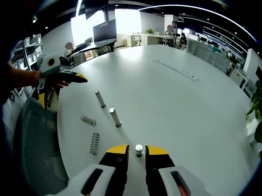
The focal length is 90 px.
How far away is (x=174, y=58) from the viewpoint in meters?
0.519

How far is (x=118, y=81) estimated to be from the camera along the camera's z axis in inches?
13.12

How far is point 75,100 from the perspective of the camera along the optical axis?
0.910 ft

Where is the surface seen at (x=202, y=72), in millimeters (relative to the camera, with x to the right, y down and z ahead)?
(434, -206, 400)

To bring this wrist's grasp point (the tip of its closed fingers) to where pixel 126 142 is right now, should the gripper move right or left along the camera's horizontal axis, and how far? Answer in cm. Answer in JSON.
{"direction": "left", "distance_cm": 2.3}

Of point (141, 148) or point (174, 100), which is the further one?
point (174, 100)

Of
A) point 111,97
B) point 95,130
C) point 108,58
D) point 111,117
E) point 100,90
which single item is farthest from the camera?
point 108,58

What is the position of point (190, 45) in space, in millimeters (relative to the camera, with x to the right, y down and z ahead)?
(1079, -1150, 1143)

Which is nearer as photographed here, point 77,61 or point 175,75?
point 175,75

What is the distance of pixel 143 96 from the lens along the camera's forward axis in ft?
0.875

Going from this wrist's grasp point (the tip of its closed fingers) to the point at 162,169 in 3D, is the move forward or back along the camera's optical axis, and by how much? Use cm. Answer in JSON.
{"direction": "back", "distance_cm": 7.0}

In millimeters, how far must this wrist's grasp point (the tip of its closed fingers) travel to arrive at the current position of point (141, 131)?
69

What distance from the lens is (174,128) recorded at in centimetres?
19.1

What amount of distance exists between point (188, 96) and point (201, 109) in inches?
2.51

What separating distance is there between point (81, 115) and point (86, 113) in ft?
0.072

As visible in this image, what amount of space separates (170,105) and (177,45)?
436.6cm

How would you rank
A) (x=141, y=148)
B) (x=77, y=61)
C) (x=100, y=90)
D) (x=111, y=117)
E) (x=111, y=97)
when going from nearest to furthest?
(x=141, y=148) → (x=111, y=117) → (x=111, y=97) → (x=100, y=90) → (x=77, y=61)

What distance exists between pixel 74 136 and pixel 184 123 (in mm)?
295

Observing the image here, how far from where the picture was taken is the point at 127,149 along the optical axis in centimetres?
9.2

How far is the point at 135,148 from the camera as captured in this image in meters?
0.115

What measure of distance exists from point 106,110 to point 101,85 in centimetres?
14.1

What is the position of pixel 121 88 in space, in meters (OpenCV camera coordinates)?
(-0.047, -0.056, 0.299)

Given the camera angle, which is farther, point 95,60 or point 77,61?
point 77,61

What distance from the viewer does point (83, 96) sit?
29.0cm

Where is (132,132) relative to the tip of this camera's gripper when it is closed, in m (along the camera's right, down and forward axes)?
(-0.009, 0.003, 0.067)

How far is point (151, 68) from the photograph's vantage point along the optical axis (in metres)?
0.400

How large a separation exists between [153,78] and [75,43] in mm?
4206
